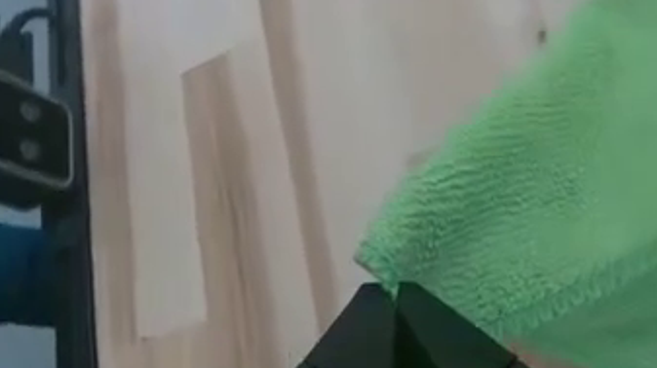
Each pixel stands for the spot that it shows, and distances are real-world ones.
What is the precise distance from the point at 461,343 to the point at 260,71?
19.5 cm

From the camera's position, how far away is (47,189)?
0.852 feet

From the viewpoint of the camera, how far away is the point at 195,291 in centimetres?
23.9

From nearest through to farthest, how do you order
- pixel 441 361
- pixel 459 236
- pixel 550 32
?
pixel 441 361
pixel 459 236
pixel 550 32

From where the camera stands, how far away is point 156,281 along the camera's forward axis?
248mm

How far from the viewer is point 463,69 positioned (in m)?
0.222

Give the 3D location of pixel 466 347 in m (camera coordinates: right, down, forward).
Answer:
(0.017, 0.020, 0.078)

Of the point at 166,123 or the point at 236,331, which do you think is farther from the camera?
the point at 166,123

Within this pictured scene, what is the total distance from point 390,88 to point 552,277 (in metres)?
0.119

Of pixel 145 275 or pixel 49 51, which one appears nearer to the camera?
pixel 145 275

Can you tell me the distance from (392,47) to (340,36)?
0.077 feet

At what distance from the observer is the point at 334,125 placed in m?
0.236

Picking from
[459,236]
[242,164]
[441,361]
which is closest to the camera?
[441,361]

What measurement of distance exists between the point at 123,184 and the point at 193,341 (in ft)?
0.258

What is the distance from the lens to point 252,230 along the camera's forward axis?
0.237m

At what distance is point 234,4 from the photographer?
0.902 feet

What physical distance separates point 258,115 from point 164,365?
0.102 metres

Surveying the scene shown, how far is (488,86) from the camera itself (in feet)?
0.710

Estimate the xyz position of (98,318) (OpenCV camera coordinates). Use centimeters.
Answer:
(-9.3, 5.5, 25.3)

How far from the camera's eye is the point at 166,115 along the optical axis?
0.271 metres

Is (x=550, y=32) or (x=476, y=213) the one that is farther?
(x=550, y=32)

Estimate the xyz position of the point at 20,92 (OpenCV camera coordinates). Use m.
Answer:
(-0.129, -0.038, 0.263)

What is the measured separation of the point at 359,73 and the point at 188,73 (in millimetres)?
80
